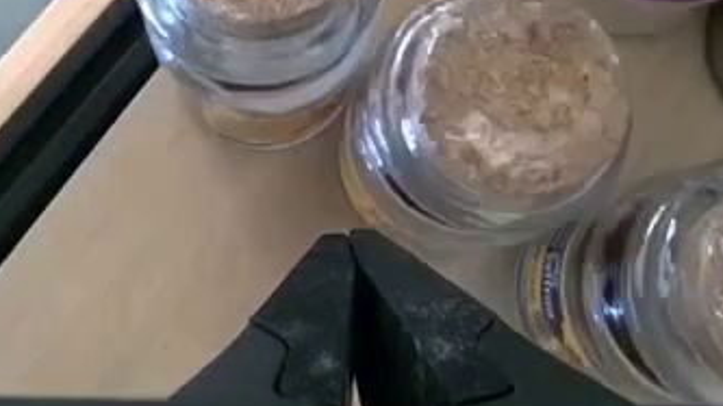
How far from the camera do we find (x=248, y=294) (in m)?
0.145

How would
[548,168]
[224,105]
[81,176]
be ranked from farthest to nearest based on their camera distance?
[81,176]
[224,105]
[548,168]

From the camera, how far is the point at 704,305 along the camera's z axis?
99 mm

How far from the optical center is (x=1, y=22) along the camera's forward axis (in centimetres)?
94.4

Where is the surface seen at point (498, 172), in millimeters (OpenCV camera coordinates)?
(18, -4, 100)

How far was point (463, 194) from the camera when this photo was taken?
10.2 centimetres

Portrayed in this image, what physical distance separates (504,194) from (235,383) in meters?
0.053

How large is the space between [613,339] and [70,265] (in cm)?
10.2

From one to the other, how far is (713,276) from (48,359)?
118mm

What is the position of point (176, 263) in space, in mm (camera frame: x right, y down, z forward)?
(-38, 12, 144)

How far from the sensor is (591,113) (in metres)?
0.101

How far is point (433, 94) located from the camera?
10.1 centimetres

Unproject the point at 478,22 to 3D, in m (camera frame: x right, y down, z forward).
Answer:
(0.017, -0.026, 0.102)

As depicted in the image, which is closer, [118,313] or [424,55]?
[424,55]

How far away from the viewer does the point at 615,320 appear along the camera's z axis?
4.48 inches

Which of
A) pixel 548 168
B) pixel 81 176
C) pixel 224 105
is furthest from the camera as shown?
pixel 81 176

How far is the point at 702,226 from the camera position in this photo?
0.329 feet

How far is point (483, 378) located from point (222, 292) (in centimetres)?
8.9

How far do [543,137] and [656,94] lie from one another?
0.075 meters

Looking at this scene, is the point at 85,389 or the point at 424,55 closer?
the point at 424,55

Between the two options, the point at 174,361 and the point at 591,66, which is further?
the point at 174,361

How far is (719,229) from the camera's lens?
9.9cm
